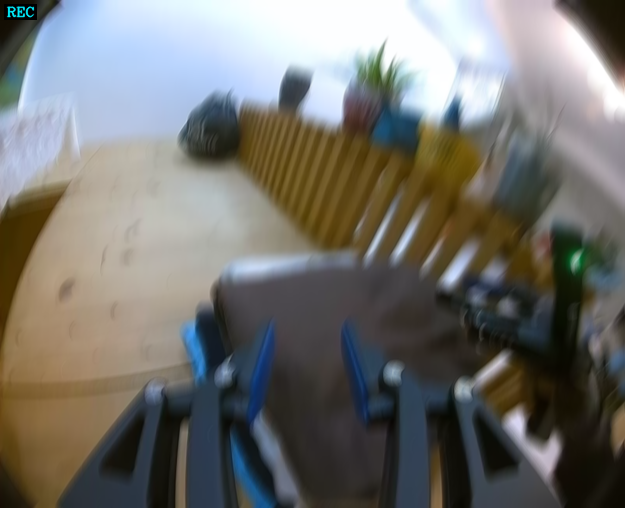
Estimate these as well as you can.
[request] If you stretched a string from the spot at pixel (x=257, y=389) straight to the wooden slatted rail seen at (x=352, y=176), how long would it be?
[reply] 43.8 cm
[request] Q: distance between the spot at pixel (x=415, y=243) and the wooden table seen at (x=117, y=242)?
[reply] 53.0 cm
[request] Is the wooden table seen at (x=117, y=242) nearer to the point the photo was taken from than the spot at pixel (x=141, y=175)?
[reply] yep
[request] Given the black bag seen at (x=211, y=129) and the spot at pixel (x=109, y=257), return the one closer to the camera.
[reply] the spot at pixel (x=109, y=257)
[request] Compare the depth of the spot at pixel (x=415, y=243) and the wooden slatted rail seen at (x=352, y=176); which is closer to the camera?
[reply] the spot at pixel (x=415, y=243)
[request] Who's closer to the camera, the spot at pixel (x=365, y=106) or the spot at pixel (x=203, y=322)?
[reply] the spot at pixel (x=203, y=322)
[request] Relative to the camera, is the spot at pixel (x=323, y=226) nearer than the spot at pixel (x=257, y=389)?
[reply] nope
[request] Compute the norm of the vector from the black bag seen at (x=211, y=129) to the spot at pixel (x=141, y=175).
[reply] 32.0 cm
